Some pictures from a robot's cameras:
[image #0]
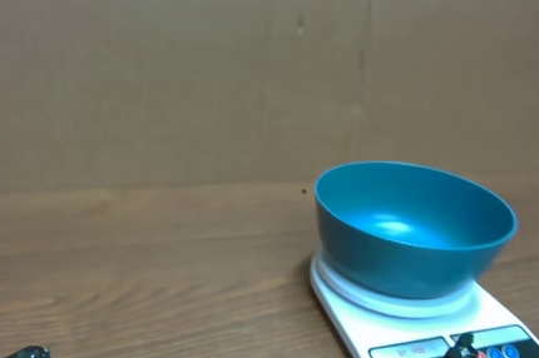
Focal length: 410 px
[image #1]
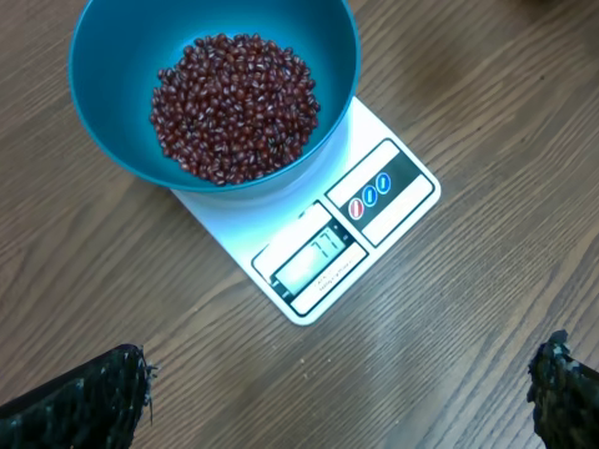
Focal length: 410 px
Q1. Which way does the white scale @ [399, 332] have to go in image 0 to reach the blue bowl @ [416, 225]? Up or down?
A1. up

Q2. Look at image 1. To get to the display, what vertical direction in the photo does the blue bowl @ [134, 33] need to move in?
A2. down

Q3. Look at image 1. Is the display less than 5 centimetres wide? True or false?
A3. true

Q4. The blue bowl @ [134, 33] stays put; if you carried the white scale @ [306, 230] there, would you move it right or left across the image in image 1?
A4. left

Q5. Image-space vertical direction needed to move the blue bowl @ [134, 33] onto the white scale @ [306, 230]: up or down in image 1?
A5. down

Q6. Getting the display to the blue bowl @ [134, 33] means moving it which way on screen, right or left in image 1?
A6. left

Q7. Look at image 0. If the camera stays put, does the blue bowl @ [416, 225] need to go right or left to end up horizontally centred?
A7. left

